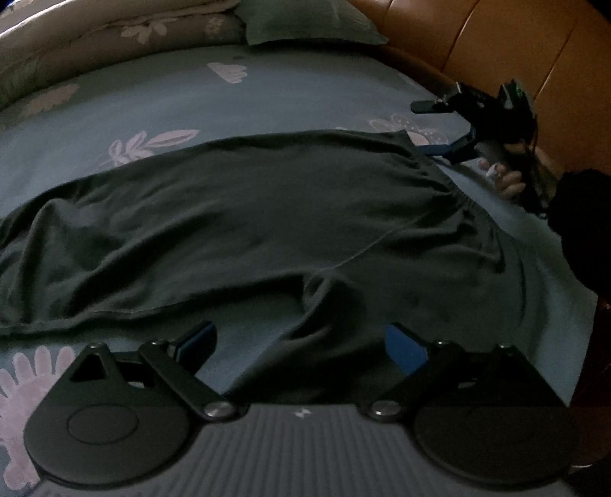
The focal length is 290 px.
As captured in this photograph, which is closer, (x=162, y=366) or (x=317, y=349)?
(x=162, y=366)

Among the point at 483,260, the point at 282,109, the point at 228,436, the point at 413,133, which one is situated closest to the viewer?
the point at 228,436

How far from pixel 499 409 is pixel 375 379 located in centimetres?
13.9

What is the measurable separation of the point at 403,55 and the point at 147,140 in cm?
76.4

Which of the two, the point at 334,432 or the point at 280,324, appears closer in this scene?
the point at 334,432

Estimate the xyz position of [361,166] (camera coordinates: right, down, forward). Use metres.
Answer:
(0.069, -0.102, 0.315)

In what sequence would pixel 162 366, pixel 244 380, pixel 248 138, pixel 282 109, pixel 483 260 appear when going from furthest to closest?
pixel 282 109
pixel 248 138
pixel 483 260
pixel 244 380
pixel 162 366

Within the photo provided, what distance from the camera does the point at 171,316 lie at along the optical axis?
18.2 cm

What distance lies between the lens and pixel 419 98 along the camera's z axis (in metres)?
0.568

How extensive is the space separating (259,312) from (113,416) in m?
0.149

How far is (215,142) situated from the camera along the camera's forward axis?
294mm

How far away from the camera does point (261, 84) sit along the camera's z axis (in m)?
0.432

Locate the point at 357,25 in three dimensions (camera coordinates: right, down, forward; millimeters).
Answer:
(159, -666, 619)

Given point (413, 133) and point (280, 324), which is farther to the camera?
point (413, 133)

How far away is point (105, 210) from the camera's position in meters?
0.219

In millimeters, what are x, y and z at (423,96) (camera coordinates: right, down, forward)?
(304, -398, 590)

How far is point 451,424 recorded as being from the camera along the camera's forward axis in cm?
4.9

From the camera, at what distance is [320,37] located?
23.52 inches

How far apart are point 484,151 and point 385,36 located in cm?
66.4

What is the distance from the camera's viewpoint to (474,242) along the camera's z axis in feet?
0.929

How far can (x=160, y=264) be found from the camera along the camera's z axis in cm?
20.3

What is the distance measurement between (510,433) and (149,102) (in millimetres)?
503

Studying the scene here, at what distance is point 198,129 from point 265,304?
0.248 meters
